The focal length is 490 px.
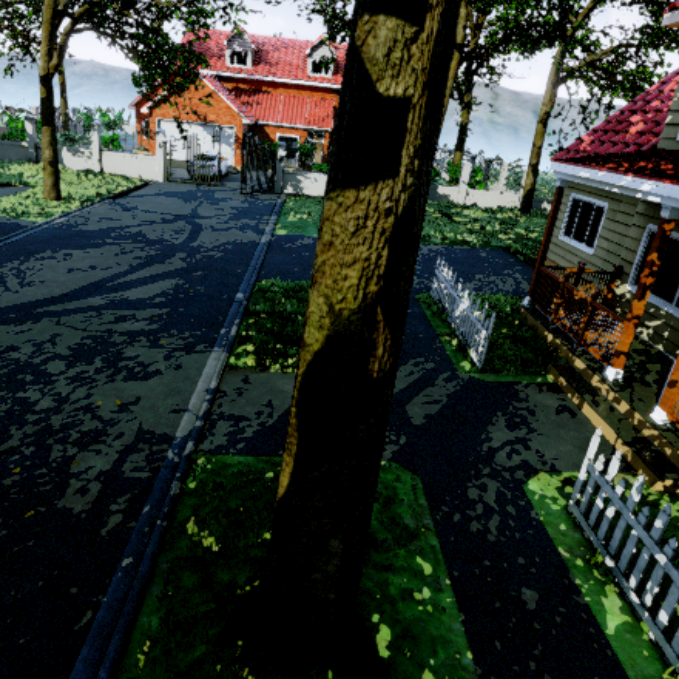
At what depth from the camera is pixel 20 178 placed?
20.4m

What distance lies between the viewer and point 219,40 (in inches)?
1449

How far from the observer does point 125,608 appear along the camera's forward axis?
4253 mm

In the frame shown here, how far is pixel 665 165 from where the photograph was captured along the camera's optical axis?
7897 mm

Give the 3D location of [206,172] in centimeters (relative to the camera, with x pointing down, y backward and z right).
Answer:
(-895, -2535, -711)

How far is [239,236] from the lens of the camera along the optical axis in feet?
53.6

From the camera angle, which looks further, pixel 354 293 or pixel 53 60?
pixel 53 60

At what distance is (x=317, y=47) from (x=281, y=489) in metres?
38.3

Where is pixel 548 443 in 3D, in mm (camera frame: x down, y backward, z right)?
(1406, -7072, 2873)

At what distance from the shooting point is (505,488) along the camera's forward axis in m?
6.15

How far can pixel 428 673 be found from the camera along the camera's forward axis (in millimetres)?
4069

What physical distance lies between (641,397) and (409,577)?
5009 mm

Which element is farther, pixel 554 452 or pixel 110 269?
pixel 110 269

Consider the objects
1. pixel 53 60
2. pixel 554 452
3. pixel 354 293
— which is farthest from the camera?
pixel 53 60

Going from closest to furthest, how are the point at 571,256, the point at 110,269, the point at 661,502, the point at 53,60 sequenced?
the point at 661,502, the point at 110,269, the point at 571,256, the point at 53,60

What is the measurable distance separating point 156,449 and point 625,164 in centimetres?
874

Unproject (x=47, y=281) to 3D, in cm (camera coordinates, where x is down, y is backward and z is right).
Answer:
(-132, -1067, -653)

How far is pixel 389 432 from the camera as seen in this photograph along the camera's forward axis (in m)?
6.90

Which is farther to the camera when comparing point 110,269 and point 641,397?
point 110,269

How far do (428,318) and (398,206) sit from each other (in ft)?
26.8

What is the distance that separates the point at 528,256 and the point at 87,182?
19098 mm

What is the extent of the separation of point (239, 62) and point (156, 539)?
150ft

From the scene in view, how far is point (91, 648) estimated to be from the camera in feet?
13.1
